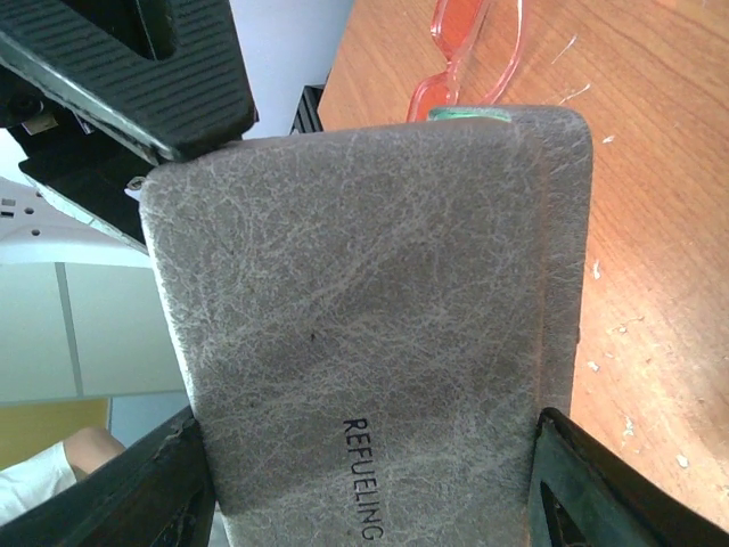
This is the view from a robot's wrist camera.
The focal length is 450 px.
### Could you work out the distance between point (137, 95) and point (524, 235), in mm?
Around 63 mm.

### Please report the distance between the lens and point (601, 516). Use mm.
Around 62 mm.

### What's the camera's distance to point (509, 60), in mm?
Around 298 mm.

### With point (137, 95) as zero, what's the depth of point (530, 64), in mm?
Around 218 mm.

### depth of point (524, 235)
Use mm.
Around 73 mm.

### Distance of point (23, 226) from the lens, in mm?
Around 342 mm.

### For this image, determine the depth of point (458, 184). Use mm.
Around 70 mm.

